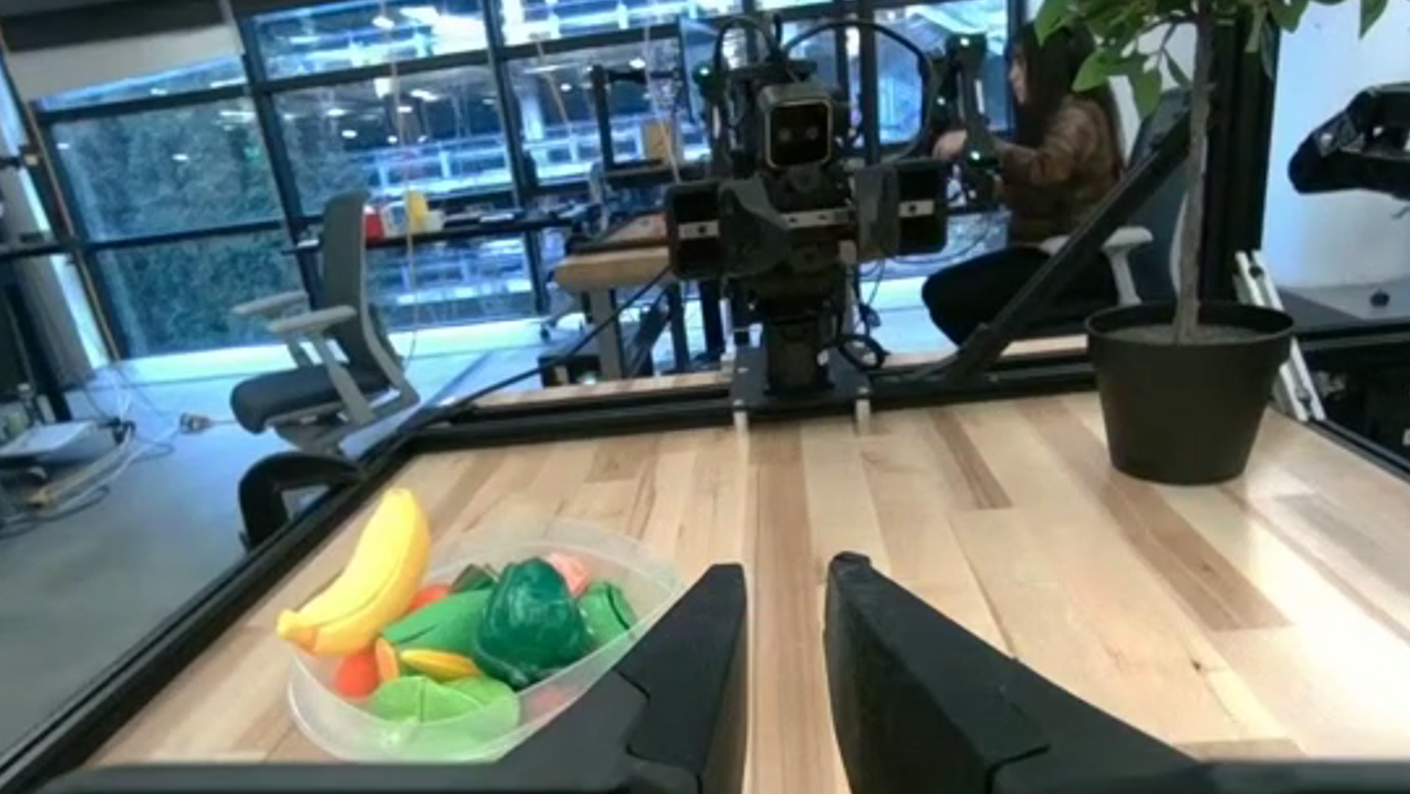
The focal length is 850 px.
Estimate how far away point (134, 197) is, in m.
4.48
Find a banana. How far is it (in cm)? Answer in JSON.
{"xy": [335, 625], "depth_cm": 38.0}
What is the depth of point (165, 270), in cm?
458.2
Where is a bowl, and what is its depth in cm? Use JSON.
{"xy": [359, 737], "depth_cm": 32.8}
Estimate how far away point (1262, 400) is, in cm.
50.4
